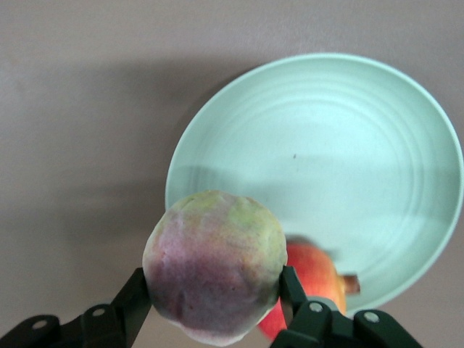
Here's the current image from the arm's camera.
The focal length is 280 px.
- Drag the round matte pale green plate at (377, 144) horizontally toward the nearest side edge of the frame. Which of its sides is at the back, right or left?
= left
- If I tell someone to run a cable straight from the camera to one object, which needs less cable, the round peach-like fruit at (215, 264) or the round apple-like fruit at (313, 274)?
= the round peach-like fruit
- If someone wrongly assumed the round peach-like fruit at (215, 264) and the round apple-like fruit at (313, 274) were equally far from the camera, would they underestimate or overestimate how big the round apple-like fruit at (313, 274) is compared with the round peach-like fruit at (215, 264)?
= underestimate
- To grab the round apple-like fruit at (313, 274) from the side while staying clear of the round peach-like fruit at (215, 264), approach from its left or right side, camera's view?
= right
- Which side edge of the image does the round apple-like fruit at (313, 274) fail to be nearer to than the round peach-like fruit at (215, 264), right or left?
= left
